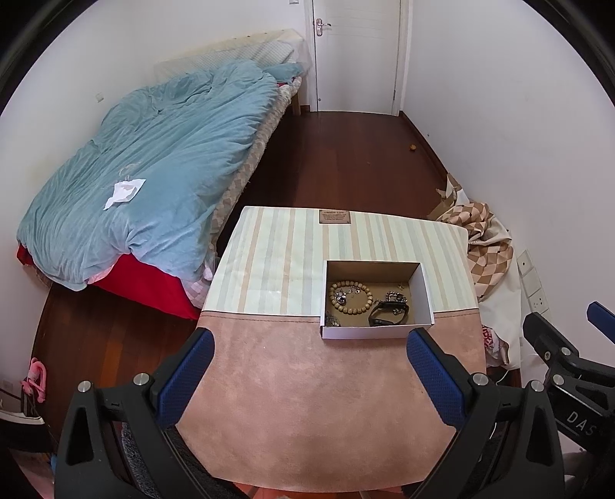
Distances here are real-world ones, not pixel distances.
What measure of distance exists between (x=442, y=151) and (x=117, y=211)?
1778mm

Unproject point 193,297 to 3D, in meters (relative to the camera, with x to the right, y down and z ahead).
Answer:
(-0.312, 0.101, 0.581)

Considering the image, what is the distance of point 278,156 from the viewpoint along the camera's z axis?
5.146ft

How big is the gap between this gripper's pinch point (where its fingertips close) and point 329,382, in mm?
278

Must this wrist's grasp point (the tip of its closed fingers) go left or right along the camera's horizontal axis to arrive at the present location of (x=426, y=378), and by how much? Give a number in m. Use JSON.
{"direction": "right", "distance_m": 0.052}

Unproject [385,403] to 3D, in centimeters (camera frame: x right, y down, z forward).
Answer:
(12.6, 23.7, 32.2)

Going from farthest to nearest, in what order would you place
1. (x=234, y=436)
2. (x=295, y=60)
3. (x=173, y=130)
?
(x=295, y=60) → (x=173, y=130) → (x=234, y=436)

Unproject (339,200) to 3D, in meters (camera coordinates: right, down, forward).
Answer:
(0.170, -0.327, 1.265)

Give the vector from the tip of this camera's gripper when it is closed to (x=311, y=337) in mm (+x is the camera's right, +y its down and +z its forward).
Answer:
(4, 101, 268)

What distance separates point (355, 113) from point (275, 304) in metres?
2.37

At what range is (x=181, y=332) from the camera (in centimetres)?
85.0

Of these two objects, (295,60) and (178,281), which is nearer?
(178,281)

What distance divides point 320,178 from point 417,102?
4.186ft

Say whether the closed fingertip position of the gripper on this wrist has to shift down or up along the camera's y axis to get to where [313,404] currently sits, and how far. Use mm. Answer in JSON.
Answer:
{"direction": "down", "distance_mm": 198}

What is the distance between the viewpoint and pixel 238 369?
366mm

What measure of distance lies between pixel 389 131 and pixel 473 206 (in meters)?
1.42

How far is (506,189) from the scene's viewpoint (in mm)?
739

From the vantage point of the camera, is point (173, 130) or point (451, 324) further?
point (173, 130)

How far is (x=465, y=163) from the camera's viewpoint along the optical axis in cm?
106.7

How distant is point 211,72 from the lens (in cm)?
132.6

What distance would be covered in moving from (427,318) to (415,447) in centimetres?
22.9

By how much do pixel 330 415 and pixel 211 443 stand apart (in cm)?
21.1

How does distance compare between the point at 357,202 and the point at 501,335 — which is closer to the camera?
the point at 501,335

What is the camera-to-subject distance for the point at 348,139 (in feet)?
5.58

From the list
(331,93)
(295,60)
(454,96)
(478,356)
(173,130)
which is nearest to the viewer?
(478,356)

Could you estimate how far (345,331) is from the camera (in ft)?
1.15

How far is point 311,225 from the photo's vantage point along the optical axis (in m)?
0.55
